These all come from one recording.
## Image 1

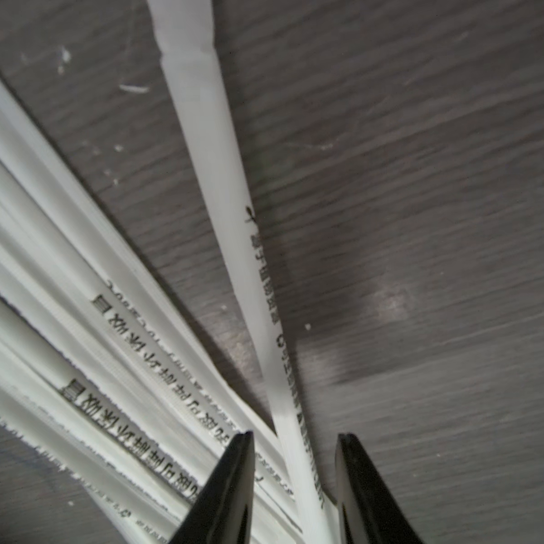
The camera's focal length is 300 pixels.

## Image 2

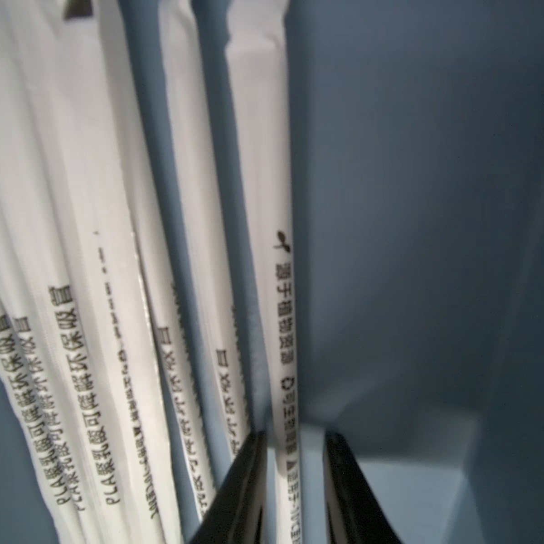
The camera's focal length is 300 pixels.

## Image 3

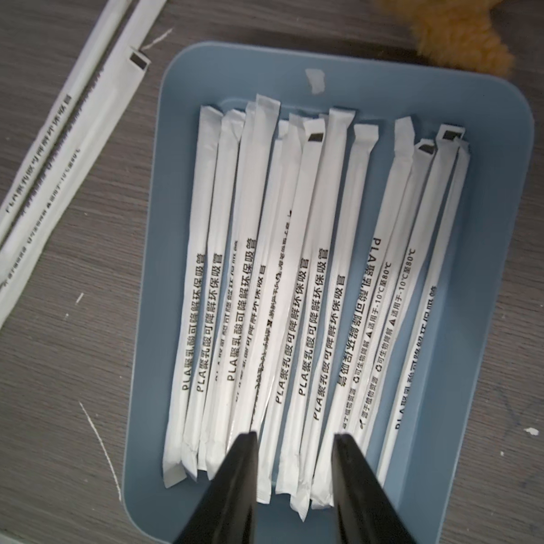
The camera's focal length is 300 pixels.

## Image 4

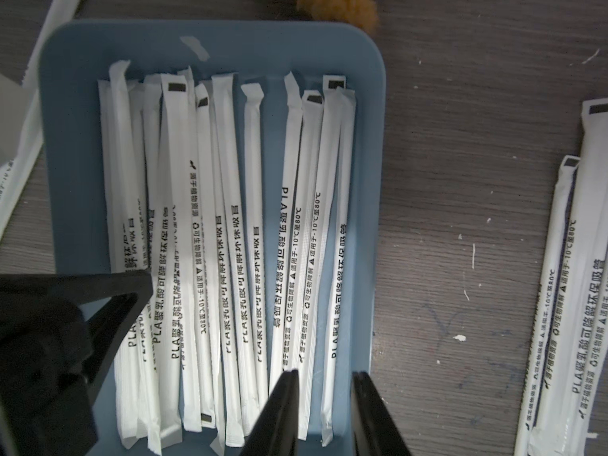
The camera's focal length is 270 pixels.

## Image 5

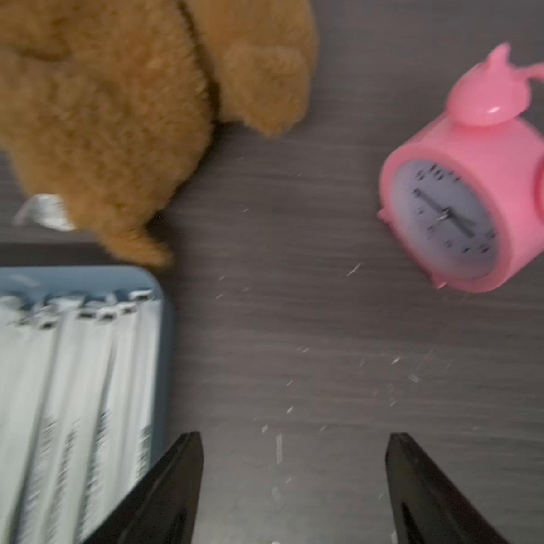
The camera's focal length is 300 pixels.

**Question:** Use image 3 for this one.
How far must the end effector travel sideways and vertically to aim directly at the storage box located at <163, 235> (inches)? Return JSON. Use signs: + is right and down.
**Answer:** {"right_in": -3.3, "down_in": -1.1}

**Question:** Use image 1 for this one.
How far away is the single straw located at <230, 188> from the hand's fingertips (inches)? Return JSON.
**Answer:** {"result_in": 3.0}

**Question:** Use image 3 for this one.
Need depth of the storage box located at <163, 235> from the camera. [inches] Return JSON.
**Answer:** {"result_in": 7.0}

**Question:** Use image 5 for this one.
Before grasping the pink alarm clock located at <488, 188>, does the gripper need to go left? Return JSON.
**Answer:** {"result": false}

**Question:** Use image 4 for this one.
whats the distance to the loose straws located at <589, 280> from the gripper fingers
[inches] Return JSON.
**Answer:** {"result_in": 7.6}

